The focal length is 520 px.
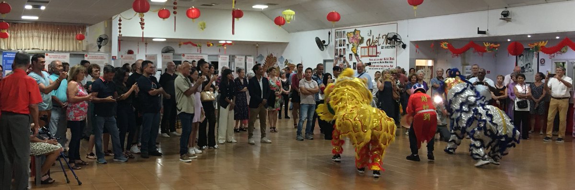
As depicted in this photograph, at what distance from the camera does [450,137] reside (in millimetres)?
8688

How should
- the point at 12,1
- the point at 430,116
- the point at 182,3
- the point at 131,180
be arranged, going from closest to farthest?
the point at 131,180
the point at 430,116
the point at 12,1
the point at 182,3

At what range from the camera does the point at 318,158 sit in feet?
26.2

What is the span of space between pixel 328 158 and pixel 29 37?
11.2 meters

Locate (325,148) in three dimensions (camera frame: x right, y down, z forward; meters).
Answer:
(0.65, 0.92, 9.07)

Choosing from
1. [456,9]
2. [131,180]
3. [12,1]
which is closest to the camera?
[131,180]

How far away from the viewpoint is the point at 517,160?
802cm

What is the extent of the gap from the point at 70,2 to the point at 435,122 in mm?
7857

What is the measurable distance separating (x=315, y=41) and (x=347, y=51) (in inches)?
86.0

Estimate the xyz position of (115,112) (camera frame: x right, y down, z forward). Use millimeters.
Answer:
(-2373, 242, 7238)

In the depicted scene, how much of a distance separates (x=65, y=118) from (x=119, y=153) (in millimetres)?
897

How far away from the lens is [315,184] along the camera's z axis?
20.3 feet

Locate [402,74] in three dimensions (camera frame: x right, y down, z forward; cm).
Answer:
(275, -49, 1249)

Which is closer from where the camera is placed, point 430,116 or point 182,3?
point 430,116

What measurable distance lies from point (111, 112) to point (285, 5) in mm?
12983

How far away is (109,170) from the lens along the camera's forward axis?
6.88 meters

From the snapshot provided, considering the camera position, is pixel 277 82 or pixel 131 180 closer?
pixel 131 180

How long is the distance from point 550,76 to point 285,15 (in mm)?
6532

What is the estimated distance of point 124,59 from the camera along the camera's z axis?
47.0 feet

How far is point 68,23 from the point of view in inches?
607

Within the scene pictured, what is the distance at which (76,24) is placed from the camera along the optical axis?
15.6 m

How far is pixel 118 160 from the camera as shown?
7.48 meters

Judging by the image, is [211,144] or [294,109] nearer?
[211,144]
